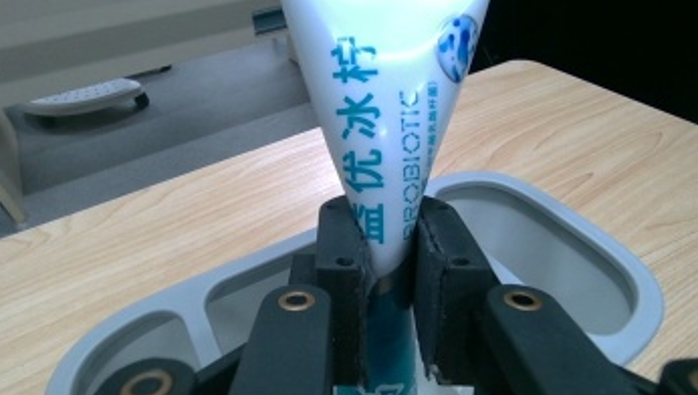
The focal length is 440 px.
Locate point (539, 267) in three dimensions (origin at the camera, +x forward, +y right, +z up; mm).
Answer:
(150, 65, -24)

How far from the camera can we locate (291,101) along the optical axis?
1732 millimetres

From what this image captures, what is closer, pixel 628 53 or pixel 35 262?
pixel 35 262

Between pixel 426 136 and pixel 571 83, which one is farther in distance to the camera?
pixel 571 83

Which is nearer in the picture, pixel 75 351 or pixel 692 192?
pixel 75 351

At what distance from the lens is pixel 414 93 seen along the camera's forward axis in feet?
0.257

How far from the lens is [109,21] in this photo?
1.093m

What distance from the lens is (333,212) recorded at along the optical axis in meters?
0.096

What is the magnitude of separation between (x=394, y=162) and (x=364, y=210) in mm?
12

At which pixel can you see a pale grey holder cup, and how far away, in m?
[557,224], 0.141 m

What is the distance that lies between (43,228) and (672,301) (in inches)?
15.91

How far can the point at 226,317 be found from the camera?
125mm

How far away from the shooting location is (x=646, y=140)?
37.1cm

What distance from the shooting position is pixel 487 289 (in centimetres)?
7.8

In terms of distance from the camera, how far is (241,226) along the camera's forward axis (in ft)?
0.985

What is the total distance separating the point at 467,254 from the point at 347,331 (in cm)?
2.6

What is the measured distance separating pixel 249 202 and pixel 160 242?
67 millimetres

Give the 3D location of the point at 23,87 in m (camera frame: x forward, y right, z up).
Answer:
(1.061, -0.811, 0.274)
